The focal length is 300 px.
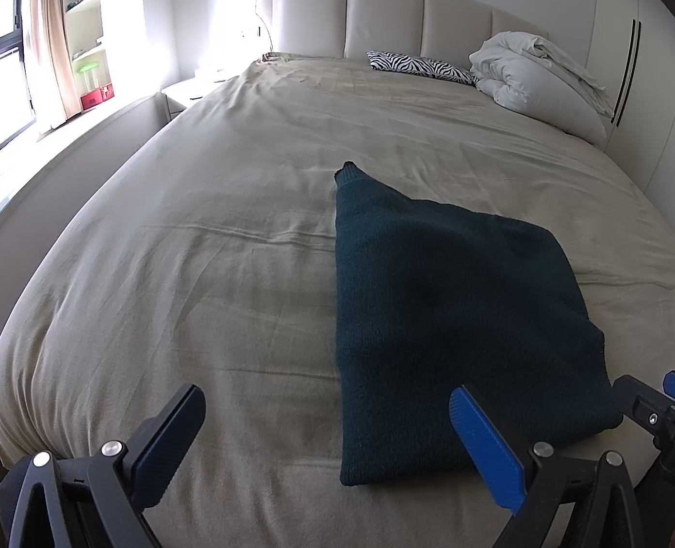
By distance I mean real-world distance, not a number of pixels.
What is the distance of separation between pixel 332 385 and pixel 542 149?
0.81 metres

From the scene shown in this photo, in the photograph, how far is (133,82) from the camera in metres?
1.29

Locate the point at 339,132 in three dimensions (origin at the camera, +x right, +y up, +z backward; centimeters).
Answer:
(0.5, 24.5, -47.4)

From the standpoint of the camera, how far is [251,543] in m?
0.11

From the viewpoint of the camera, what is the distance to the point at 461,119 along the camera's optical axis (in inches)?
25.71

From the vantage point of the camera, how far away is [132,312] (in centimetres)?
19.8

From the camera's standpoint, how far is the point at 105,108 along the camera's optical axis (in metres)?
1.09

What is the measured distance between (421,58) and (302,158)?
1.35 m

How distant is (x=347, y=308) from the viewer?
192mm

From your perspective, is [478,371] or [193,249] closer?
[478,371]

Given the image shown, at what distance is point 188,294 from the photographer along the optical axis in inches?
8.47

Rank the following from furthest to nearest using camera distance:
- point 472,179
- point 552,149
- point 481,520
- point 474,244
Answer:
point 552,149 → point 472,179 → point 474,244 → point 481,520

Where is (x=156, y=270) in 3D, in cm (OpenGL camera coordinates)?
(-16.0, 0.6, -23.0)

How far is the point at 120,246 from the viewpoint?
0.822 ft

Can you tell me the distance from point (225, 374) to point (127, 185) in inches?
13.48

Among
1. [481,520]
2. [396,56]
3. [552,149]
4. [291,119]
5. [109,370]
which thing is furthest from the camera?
[396,56]

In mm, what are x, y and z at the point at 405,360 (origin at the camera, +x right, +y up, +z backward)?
(39, -49, -164)

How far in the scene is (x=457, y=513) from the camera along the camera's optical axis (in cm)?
12.3

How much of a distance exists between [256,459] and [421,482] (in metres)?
0.10

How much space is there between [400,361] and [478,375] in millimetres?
53

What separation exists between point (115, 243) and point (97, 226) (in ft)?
0.21

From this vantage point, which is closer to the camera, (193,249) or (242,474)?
(242,474)
